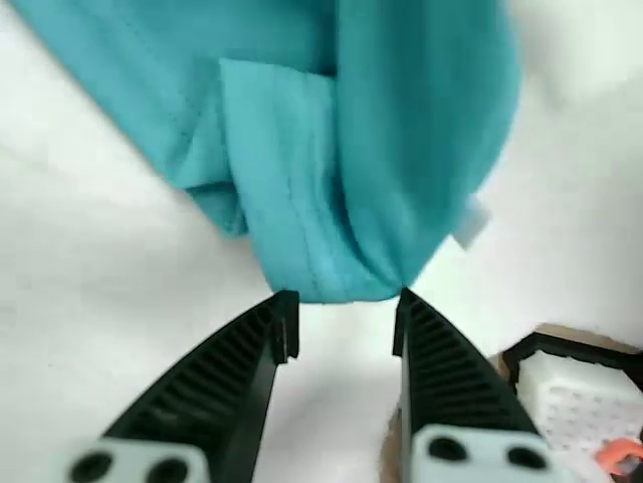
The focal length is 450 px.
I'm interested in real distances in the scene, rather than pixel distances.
The distance separating point x=291, y=212 and point x=462, y=434 is roughly 7.7 cm.
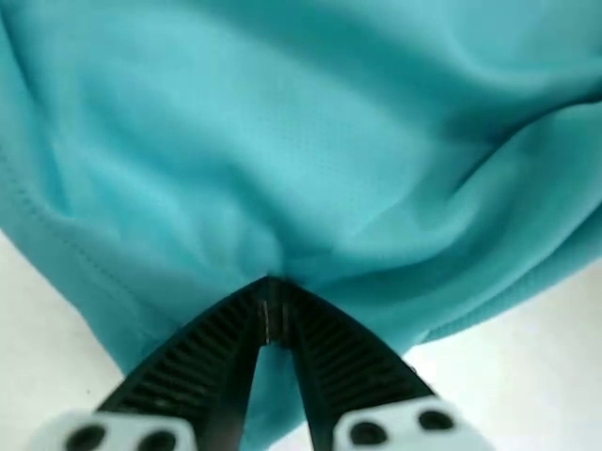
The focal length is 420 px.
The distance separating point x=67, y=195 and point x=36, y=342 is roughly 5.1 cm.
